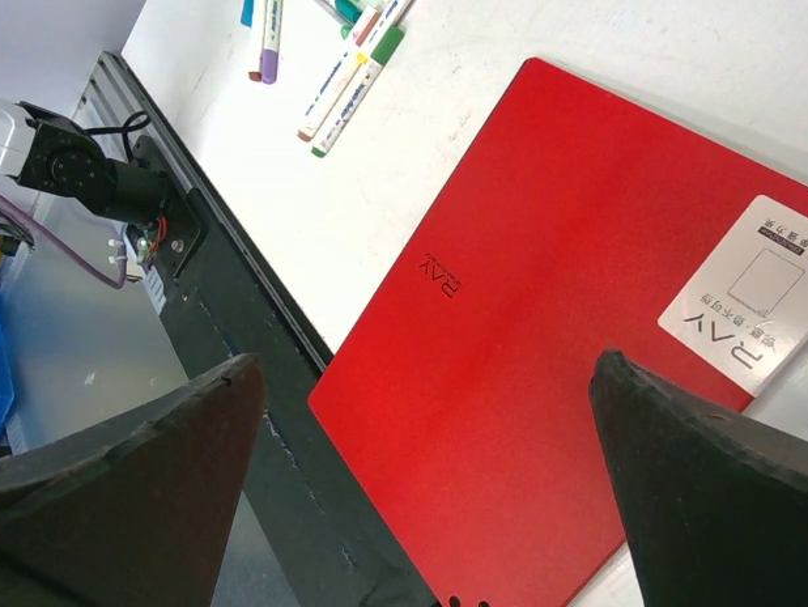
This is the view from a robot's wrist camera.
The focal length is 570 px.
1. With pixel x growing to the right, is the notebook's x-coordinate larger or smaller than the gripper's in the camera image?
larger
2. Should the camera swing left or right to bring the notebook toward the centre of the view?
right
